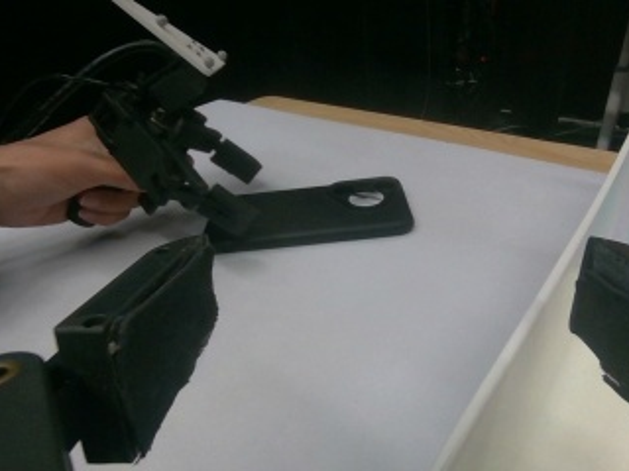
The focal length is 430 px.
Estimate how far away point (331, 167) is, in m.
0.430
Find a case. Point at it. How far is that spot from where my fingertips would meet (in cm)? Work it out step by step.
Where the fingertips would meet: at (382, 267), depth ~ 11.2 cm
Case: at (317, 210), depth ~ 34.3 cm
Forward = object depth - fingertip depth = 34.3 - 11.2 = 23.1 cm
Right of the fingertips ~ -3.4 cm
Down from the fingertips ~ -2.8 cm
Distance = sqrt(forward**2 + right**2 + down**2) = sqrt(23.1**2 + (-3.4)**2 + (-2.8)**2) = 23.5 cm
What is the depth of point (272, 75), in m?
1.542
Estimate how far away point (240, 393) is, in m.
0.220
